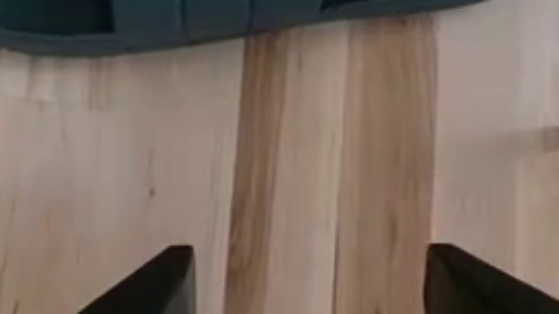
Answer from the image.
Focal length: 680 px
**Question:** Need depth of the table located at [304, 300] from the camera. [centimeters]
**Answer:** 26.1 cm

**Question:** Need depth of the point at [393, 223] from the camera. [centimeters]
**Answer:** 28.3 cm

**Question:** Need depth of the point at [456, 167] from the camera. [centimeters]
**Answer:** 29.8 cm

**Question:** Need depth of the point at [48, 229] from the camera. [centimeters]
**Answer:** 23.4 cm

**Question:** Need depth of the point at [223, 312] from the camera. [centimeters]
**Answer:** 25.0 cm

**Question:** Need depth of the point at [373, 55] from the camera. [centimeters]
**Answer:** 28.9 cm

